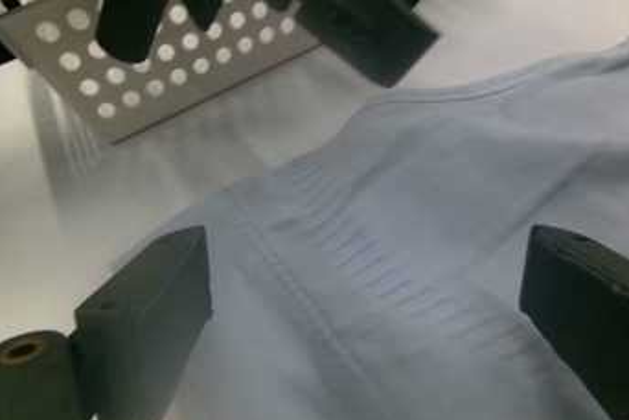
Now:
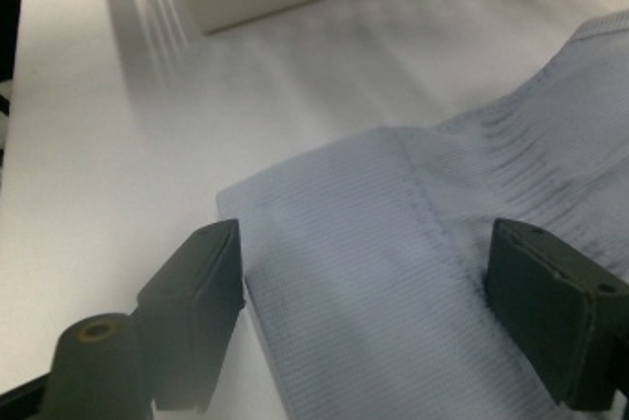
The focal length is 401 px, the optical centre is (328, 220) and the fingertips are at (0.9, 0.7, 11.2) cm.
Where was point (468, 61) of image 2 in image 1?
[299, 138]
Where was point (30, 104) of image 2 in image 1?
out of view
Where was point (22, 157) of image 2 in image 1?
out of view
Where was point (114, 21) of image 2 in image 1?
[42, 143]
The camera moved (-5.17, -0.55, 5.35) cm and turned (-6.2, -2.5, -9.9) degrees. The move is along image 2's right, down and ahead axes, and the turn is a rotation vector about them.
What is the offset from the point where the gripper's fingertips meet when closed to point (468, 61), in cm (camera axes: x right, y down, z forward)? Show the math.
Match in image 1: (299, 138)
Lens distortion: small
Without the rotation = (299, 138) rotated by (6.2, 2.5, 9.9) degrees = (335, 90)
Parallax in x = 335 - 468 = -133 px
Pixels from centre = 335 - 328 = 7 px
Depth = (focal length * move right - pixels from centre * move ahead) / parallax = (401 * (-5.17) - 7 * 5.35) / (-133) = (-2073.17 - 37.45) / (-133) = -2110.62 / (-133) = 15.9 cm
Right of the camera = (x - centre x) * depth / focal length = (468 - 328) * 15.9 / 401 = 5.6 cm
Down from the camera = (y - centre y) * depth / focal length = (61 - 220) * 15.9 / 401 = -6.3 cm
From the fingertips = (right, down, depth) - fingertips = (5.6, -6.3, 15.9) - (0.9, 0.7, 11.2) = (4.7, -7.0, 4.7) cm
Is that point where the fingertips would close? no
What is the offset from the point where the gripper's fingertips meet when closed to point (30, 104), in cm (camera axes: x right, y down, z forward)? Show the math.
Match in image 1: out of view, so can't triangulate
Depth ~ 17.7 cm
Right of the camera ~ -13.3 cm
Down from the camera ~ -5.2 cm
From the fingertips = (right, down, depth) - fingertips = (-13.3, -5.2, 17.7) - (0.9, 0.7, 11.2) = (-14.2, -5.9, 6.5) cm
Is that point where the fingertips would close? no
